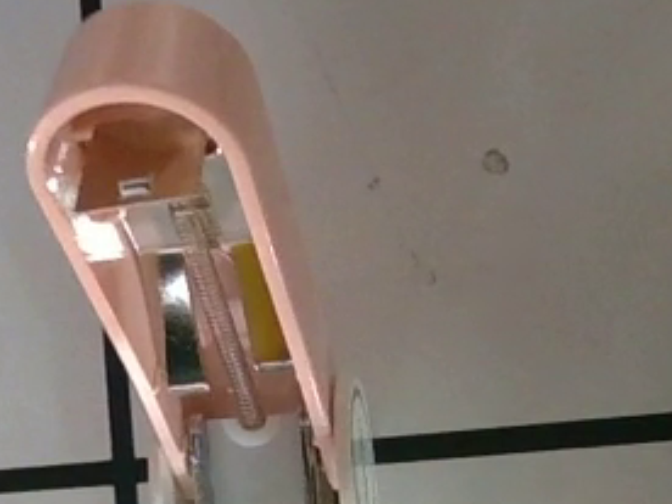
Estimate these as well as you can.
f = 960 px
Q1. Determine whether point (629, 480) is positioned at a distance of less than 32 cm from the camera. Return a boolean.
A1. True

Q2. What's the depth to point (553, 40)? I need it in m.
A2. 0.152 m

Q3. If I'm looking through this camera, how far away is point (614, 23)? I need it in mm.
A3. 151 mm

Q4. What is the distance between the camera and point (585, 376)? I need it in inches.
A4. 5.6 in

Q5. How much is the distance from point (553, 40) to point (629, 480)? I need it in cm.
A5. 6.6 cm

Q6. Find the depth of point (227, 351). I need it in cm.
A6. 11.2 cm

